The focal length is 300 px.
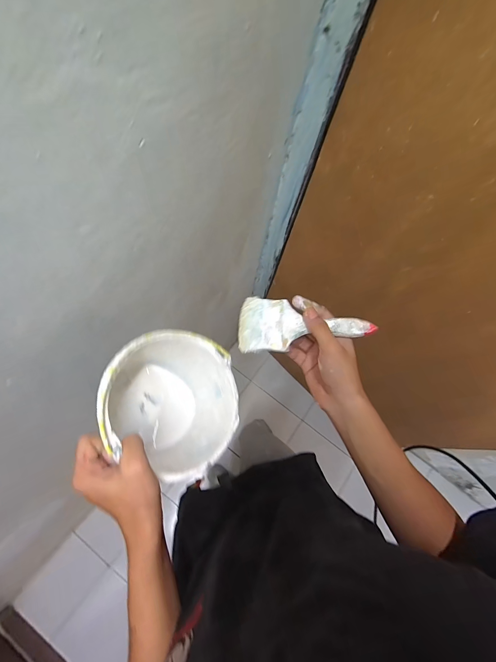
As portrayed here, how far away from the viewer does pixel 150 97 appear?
27.0cm

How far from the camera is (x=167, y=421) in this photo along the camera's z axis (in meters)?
0.487

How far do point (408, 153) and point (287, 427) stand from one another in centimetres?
119.8

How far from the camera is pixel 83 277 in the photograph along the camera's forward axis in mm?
342

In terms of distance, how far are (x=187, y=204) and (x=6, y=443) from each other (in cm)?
41.2

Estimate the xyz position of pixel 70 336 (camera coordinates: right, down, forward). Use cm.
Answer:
(-22.9, 0.7, 39.0)

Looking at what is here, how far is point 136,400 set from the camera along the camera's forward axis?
0.475m

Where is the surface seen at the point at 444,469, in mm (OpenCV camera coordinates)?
(869, 611, 1338)

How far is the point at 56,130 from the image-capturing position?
0.223 m

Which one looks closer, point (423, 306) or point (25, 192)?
point (25, 192)

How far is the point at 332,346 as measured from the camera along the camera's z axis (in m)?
0.369

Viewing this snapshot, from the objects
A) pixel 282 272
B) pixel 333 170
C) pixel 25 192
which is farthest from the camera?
pixel 282 272

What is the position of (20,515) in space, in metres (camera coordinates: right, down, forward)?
(-0.496, 0.402, 0.660)

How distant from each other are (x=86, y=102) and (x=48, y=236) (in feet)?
0.370

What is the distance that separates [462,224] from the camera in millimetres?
452

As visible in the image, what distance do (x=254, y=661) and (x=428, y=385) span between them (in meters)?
0.719

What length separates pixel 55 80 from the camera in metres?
0.202

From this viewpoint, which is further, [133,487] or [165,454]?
[165,454]

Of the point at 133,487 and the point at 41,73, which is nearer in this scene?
the point at 41,73

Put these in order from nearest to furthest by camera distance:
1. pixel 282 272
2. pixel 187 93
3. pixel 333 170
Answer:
pixel 187 93 → pixel 333 170 → pixel 282 272

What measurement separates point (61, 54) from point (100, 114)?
44 mm

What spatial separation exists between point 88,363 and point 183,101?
364mm

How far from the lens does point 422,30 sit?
35.3cm
